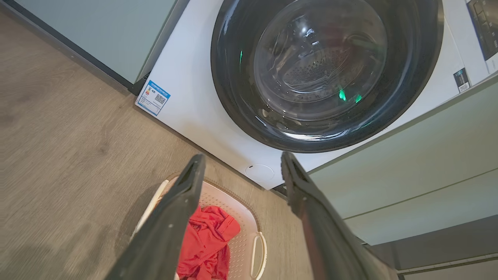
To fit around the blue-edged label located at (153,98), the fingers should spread 2.8 in.
